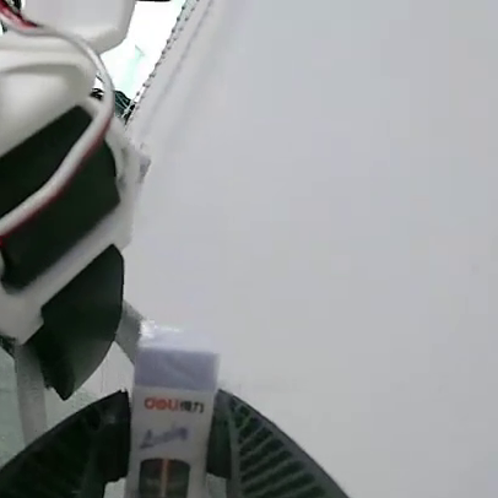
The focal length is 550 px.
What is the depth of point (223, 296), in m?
0.535
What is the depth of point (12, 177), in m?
0.106
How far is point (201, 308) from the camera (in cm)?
54.7
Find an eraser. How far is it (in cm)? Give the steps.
Position in the image: (172, 464)
Edges: (129, 455), (205, 462)
Span in pixels = sqrt((205 - 129)^2 + (462 - 455)^2) = 76 px
True span: about 1.7 cm
Distance = focal length * true span / span in pixels = 550 * 1.7 / 76 = 12.3 cm
